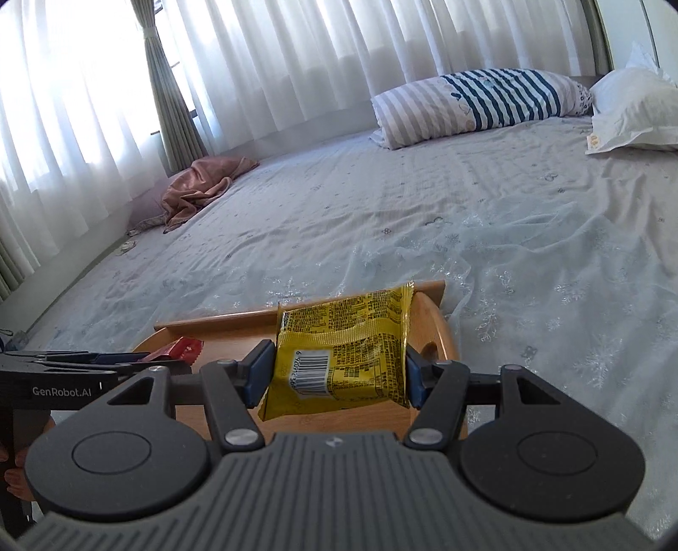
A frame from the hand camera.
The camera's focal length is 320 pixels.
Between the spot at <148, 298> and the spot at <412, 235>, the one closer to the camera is the spot at <412, 235>.
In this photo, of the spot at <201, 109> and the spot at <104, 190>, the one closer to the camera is the spot at <104, 190>.
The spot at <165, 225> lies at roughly 108.1 centimetres from the camera.
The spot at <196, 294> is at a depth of 45.4 centimetres.
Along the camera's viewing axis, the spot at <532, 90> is 86.9 centimetres out.
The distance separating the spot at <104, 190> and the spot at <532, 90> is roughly 176.6 centimetres.
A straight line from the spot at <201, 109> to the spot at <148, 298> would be 142.4 centimetres long.
